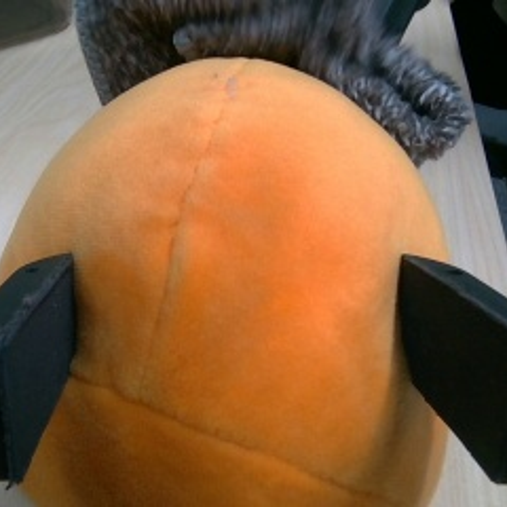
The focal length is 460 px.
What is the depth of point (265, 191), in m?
0.084
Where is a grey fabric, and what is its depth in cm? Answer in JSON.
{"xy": [336, 41], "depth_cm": 12.6}
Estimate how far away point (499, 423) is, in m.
0.063
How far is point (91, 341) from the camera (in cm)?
8.7
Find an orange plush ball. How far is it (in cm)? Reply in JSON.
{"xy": [233, 243], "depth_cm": 8.1}
